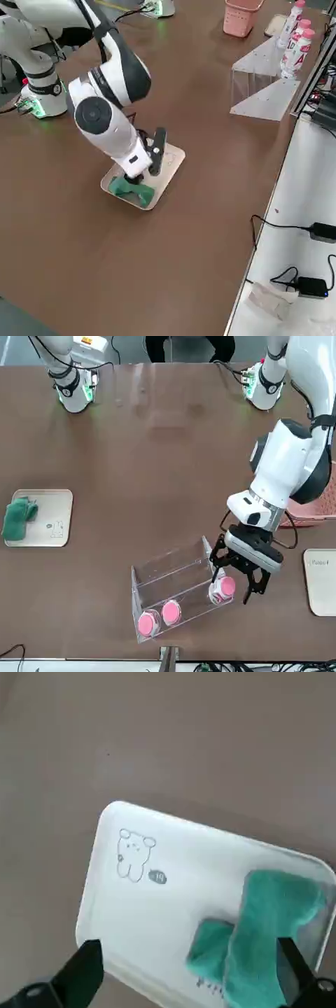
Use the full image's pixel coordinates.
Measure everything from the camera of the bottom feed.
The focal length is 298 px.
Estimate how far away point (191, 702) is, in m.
0.358
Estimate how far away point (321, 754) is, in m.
0.293
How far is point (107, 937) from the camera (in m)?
0.402
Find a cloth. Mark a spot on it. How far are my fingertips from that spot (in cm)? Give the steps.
Where the fingertips would meet: at (192, 939), depth ≈ 15.6 cm
Cloth: at (262, 934), depth ≈ 28.4 cm
Ahead = object depth − fingertip depth = 28.4 − 15.6 = 12.8 cm
Right of the fingertips ≈ 6.0 cm
Down from the fingertips ≈ 4.0 cm
Total distance = √(ahead² + right² + down²) = √(12.8² + 6.0² + 4.0²) = 14.7 cm
